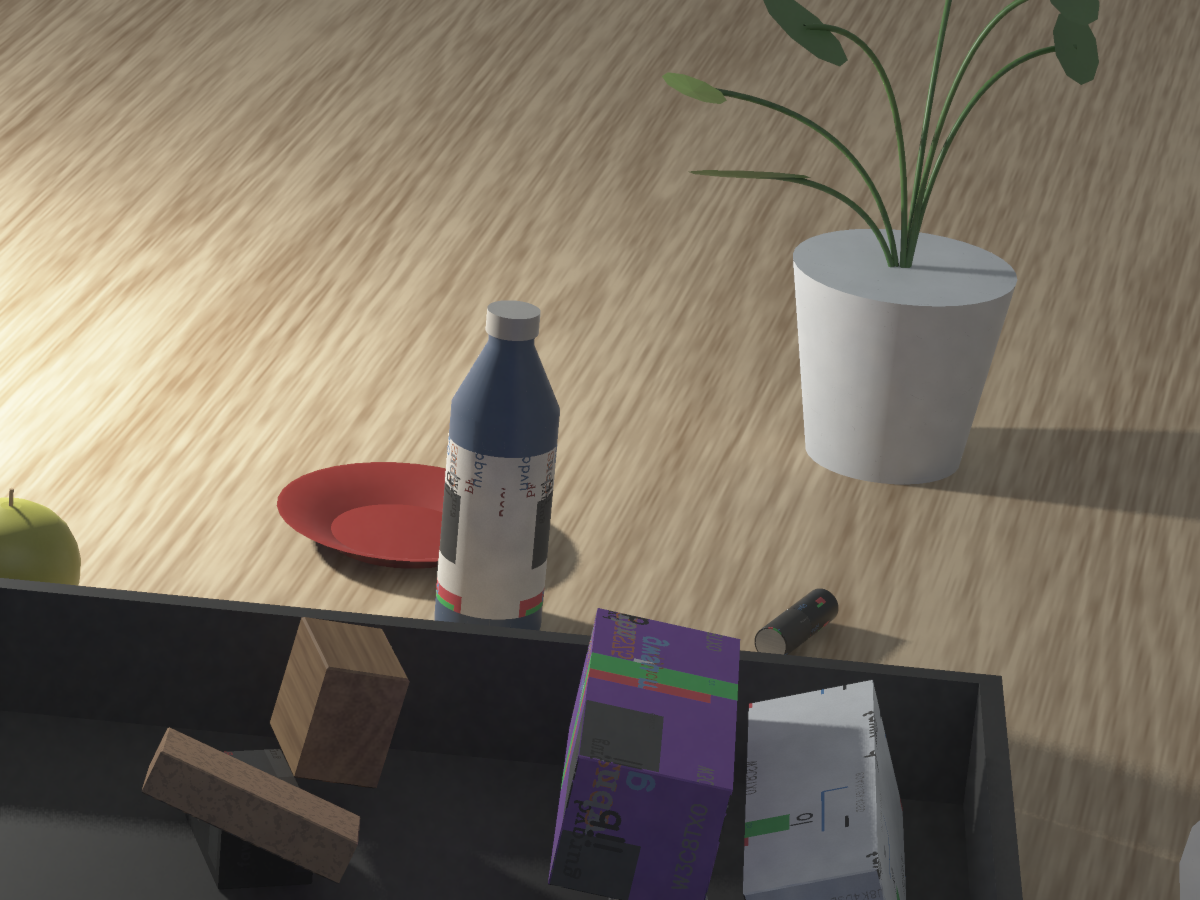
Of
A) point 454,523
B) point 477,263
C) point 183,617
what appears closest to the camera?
point 183,617

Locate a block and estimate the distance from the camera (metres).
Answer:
[339,702], 2.253 metres

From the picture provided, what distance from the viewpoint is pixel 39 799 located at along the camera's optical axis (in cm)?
229.5

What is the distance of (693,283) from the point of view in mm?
3126

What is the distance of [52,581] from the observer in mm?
2453

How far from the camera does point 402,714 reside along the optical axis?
2378 millimetres

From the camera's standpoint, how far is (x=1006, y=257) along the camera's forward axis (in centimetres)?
323.7

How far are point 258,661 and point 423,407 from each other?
1.688 feet

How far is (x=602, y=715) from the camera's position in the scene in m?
2.157

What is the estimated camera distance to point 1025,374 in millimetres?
3014

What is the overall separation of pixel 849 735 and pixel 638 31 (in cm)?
153.0

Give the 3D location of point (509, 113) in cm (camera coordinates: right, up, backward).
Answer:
(-7.0, 26.1, -345.3)

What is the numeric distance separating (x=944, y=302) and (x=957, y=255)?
3.64 inches

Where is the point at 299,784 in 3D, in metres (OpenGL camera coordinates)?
(-0.158, -0.176, -2.337)

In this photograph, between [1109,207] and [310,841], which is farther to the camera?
[1109,207]

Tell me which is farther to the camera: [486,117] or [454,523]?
[486,117]

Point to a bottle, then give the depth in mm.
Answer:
(499,480), 2493 mm

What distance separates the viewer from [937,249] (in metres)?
2.843

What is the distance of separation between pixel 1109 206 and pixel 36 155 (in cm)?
80.7
